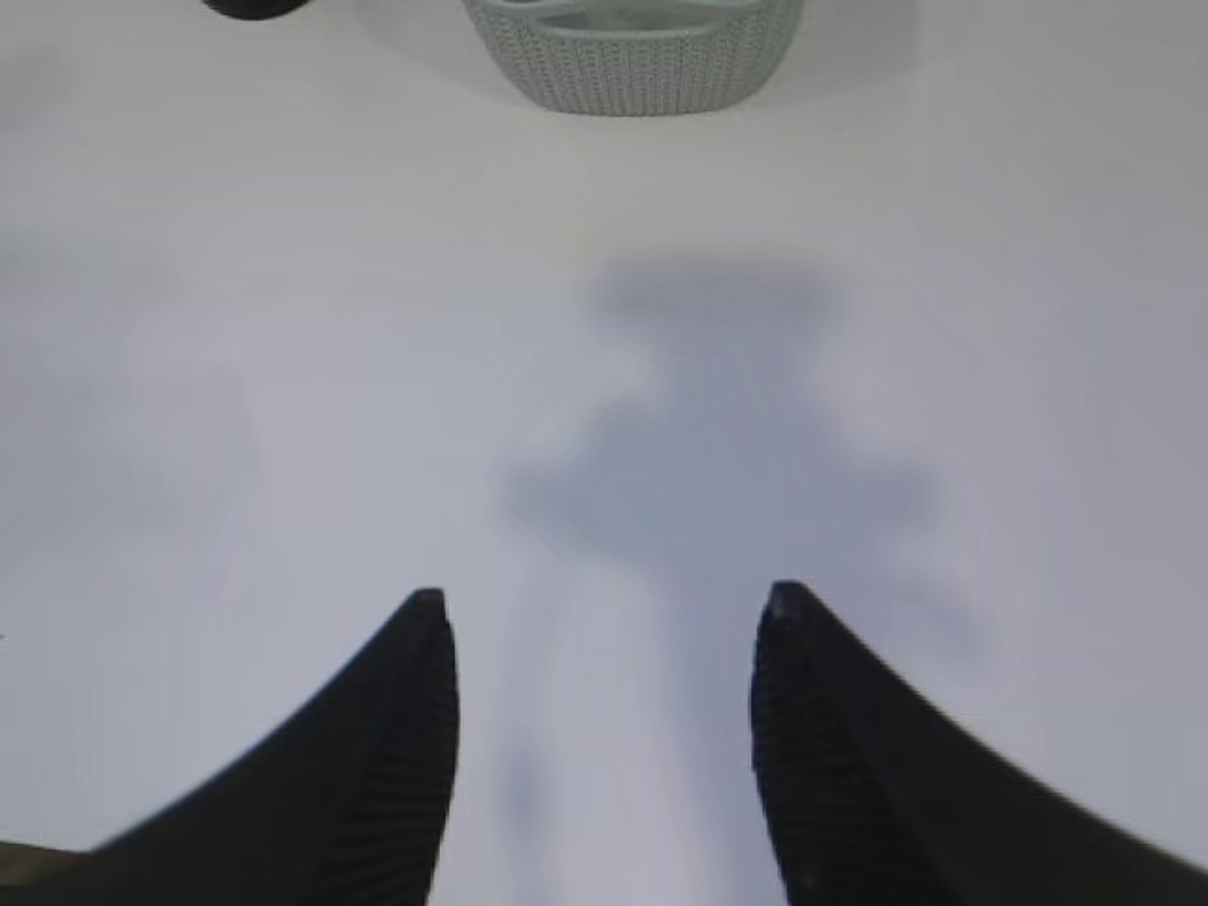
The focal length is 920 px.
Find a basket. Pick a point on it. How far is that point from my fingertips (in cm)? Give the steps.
Where the fingertips would meet: pixel (599, 611), depth ~ 12.1 cm
Basket: pixel (633, 42), depth ~ 37.7 cm
Forward = object depth - fingertip depth = 37.7 - 12.1 = 25.6 cm
Right of the fingertips ~ 1.1 cm
Down from the fingertips ~ -17.7 cm
Total distance = sqrt(forward**2 + right**2 + down**2) = sqrt(25.6**2 + 1.1**2 + (-17.7)**2) = 31.1 cm
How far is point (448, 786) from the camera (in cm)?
11.3
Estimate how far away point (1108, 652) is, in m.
0.36
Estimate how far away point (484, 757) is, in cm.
37.1
